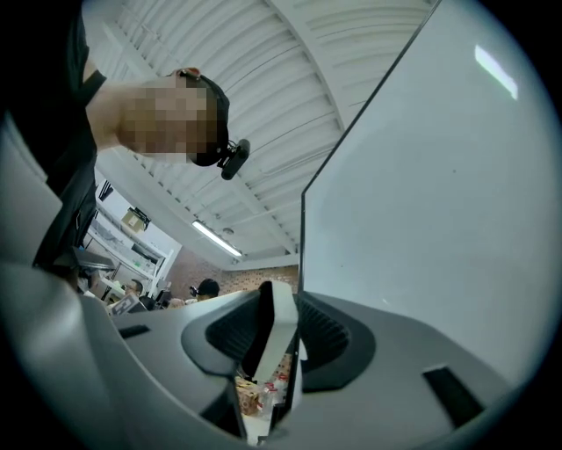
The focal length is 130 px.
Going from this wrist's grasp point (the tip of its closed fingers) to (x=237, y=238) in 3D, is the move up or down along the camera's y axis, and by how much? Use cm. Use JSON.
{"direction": "down", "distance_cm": 30.5}

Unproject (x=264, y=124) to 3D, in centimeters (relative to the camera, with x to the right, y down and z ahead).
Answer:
(-15.8, -109.1, 126.0)

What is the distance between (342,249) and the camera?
187mm

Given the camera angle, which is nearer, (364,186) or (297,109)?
(364,186)

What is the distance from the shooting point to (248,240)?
3059 millimetres

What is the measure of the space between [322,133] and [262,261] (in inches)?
112.93

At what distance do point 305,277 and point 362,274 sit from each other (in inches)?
5.17

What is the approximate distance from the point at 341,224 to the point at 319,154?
4.975 ft

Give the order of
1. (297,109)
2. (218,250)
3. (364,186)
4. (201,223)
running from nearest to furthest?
1. (364,186)
2. (297,109)
3. (201,223)
4. (218,250)

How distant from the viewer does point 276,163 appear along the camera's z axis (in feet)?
5.254

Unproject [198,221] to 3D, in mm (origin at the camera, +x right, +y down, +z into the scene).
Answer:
(-1364, -42, 2061)

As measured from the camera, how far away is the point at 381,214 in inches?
5.50

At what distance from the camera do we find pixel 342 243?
192 mm

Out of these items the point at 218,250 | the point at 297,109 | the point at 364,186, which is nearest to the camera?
the point at 364,186

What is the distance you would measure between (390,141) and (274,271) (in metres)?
2.957

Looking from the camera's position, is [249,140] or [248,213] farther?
[248,213]

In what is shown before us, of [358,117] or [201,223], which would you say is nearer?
[358,117]

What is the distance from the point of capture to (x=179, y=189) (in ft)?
6.904

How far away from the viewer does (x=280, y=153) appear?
4.895 ft

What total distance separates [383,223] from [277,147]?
1.597 meters

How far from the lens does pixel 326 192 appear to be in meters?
0.300

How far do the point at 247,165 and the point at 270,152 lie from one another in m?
0.381

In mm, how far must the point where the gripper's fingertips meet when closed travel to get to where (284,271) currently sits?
2783

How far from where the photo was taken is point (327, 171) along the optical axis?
0.333m

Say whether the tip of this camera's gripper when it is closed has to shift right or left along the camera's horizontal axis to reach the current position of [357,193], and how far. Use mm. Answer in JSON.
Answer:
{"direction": "right", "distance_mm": 134}

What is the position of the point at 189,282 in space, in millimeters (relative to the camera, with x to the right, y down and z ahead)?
(-3363, 2211, 4183)

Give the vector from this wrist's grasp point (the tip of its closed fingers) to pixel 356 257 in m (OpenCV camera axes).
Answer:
(0.108, -0.010, 0.048)
